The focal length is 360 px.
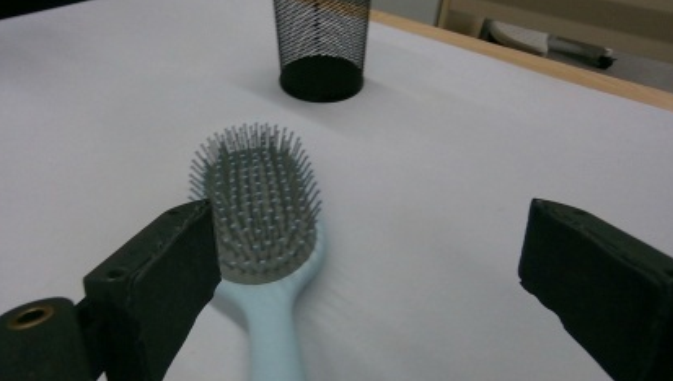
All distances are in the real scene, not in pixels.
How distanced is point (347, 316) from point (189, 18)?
17.49 inches

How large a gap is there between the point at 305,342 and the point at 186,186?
0.449ft

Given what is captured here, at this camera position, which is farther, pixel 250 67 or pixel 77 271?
pixel 250 67

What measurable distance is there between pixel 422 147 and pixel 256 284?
0.170 meters

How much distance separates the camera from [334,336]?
0.172 m

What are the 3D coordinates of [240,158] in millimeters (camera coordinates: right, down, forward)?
(-63, -21, 234)

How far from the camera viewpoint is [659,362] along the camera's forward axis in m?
0.061

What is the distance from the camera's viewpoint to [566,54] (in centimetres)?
179.3

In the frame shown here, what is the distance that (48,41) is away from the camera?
397 mm

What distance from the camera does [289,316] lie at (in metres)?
0.167

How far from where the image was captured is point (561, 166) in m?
0.268

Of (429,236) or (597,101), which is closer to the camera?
(429,236)

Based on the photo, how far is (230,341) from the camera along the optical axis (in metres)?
0.169

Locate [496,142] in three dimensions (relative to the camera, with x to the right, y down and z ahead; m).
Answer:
(0.130, -0.039, 0.287)

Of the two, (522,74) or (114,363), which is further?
(522,74)

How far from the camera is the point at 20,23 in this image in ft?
1.407

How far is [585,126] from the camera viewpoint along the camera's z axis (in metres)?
0.307

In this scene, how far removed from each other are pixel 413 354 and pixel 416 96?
0.239 meters

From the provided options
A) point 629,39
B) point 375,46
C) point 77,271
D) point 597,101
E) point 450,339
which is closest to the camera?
point 450,339

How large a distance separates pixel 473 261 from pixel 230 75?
11.14 inches

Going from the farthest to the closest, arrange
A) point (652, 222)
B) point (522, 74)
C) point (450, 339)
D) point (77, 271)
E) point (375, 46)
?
point (375, 46) → point (522, 74) → point (652, 222) → point (77, 271) → point (450, 339)

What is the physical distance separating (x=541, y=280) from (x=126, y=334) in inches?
3.61

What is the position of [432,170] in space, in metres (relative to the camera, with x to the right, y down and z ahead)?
(0.071, -0.015, 0.261)
